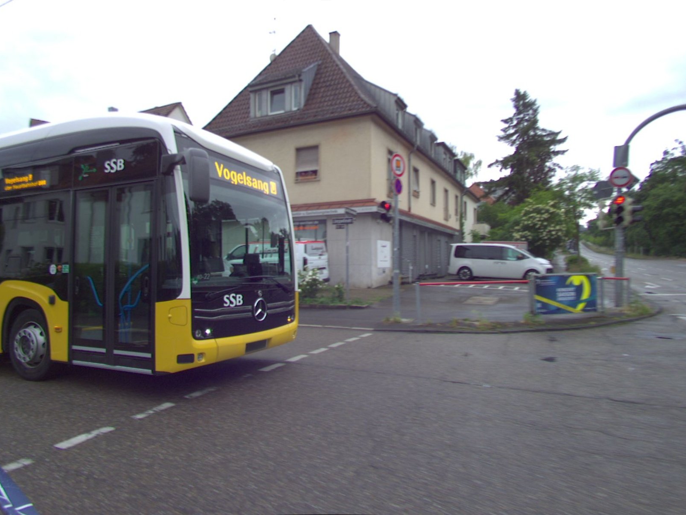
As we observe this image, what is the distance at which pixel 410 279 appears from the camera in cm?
2044

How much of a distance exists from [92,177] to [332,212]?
13116 millimetres

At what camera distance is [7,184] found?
18.2ft

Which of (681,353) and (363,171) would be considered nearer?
(681,353)

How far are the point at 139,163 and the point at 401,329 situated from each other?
7.08 m

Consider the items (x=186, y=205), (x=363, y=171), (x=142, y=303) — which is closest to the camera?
(x=142, y=303)

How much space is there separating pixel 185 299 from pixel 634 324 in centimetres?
1008

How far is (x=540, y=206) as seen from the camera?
35828mm

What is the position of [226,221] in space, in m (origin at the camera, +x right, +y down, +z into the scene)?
(-1.93, -0.58, 6.99)

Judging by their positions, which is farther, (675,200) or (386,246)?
(675,200)

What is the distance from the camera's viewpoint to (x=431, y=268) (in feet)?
86.0

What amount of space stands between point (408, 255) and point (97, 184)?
18.1 metres

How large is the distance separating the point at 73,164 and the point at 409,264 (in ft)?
60.2

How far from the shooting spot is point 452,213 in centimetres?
3220

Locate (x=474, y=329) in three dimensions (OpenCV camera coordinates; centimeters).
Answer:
(298, 159, 981)

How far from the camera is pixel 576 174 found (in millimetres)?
37267

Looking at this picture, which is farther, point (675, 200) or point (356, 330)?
point (675, 200)

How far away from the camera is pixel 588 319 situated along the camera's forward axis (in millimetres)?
10617

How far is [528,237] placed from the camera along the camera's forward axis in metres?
31.1

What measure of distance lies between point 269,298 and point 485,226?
3652cm

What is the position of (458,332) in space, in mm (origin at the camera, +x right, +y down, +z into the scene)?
(2553, 1614, 9599)

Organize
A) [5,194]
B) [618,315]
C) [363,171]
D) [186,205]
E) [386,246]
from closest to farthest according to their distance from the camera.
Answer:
1. [5,194]
2. [186,205]
3. [618,315]
4. [363,171]
5. [386,246]

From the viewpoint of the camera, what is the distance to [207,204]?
18.5 feet
